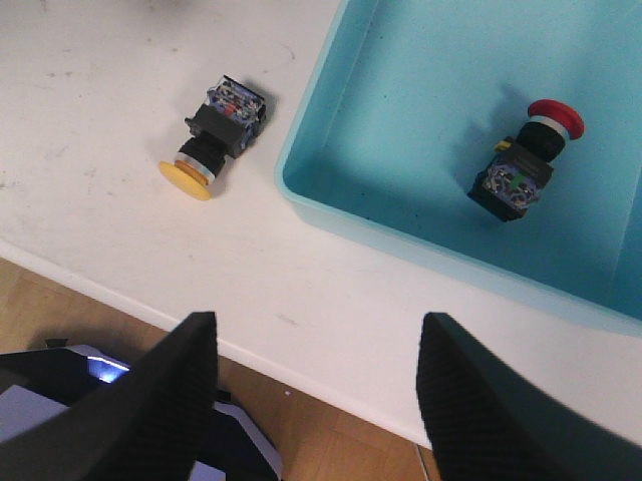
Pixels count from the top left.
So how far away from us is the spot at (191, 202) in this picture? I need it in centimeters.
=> 33.7 cm.
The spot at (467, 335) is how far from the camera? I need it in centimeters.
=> 10.0 cm.
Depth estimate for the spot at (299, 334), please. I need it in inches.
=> 12.9 in.
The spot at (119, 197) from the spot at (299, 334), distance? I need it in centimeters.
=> 15.2 cm.
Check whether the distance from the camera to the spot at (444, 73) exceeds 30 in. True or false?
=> False.
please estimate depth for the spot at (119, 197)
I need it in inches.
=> 13.2 in.
